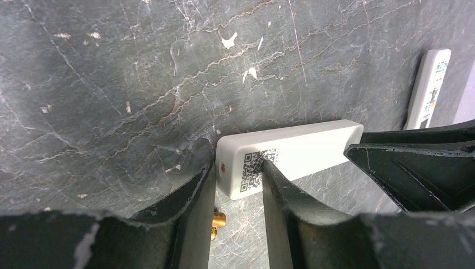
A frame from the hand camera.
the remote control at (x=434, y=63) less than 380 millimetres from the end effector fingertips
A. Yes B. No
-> A
